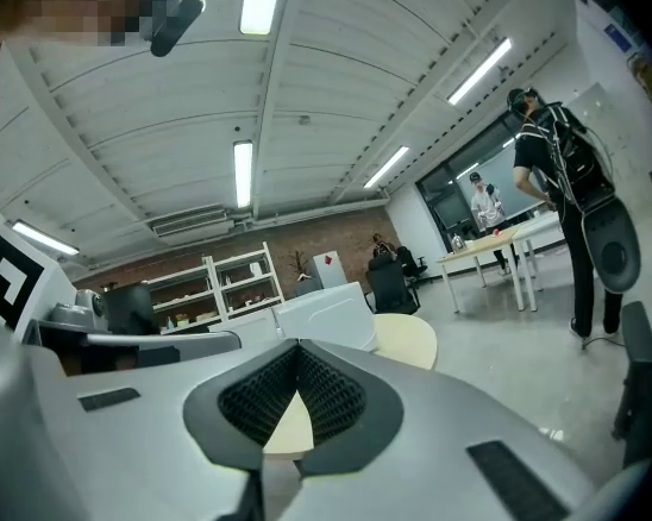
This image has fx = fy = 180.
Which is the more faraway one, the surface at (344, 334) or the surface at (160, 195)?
The surface at (160, 195).

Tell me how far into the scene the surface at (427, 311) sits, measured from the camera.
2.78 metres.

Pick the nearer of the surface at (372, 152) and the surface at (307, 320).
The surface at (307, 320).

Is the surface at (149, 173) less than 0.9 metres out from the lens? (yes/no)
No.

